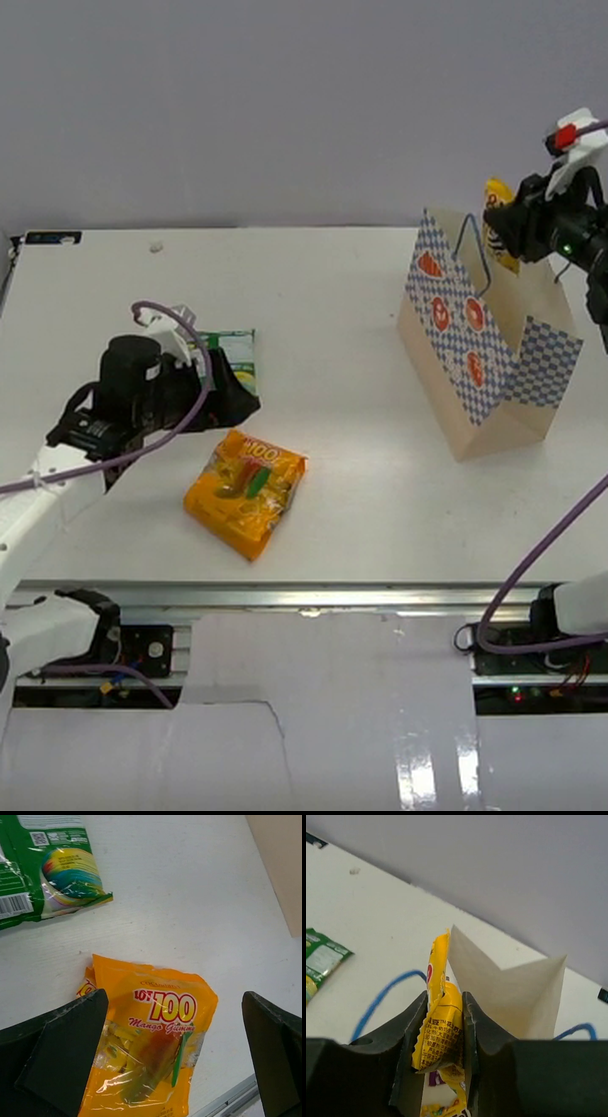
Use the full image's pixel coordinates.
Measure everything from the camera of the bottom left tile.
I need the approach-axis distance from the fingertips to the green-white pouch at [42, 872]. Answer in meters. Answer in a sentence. The fingertips would come level with the green-white pouch at [42, 872] after a forward move of 0.121 m.
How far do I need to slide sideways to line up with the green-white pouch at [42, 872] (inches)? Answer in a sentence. With respect to the gripper tips, the lateral displacement of the green-white pouch at [42, 872] is 4.7 in to the left.
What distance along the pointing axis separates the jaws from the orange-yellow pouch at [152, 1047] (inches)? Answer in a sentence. In the pointing direction, the distance still to close between the jaws and the orange-yellow pouch at [152, 1047] is 0.3 in.
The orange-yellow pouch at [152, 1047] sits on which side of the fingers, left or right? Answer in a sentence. From the hand's current position, the orange-yellow pouch at [152, 1047] is to the left.
